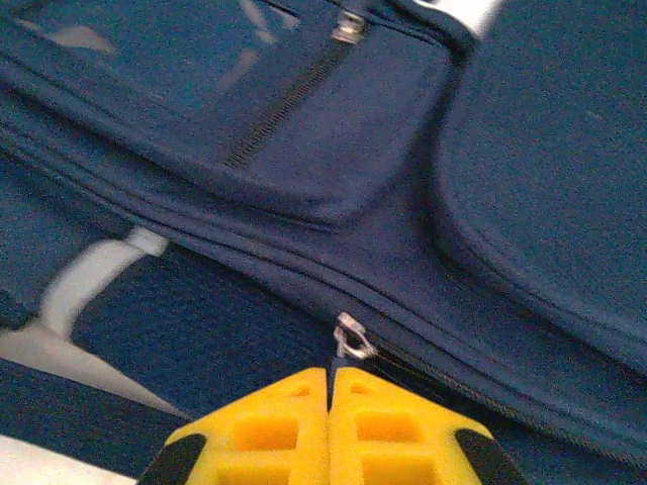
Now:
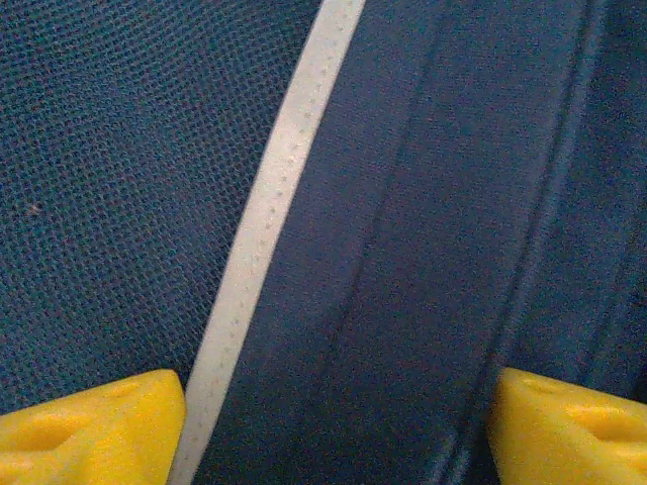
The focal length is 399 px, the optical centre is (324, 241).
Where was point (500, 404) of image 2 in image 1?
on the gripper
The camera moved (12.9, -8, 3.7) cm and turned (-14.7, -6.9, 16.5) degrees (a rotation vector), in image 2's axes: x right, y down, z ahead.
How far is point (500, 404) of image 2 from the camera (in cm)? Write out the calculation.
Same point in image 1: it moves with the camera, so can't triangulate
Depth ≈ 8.4 cm
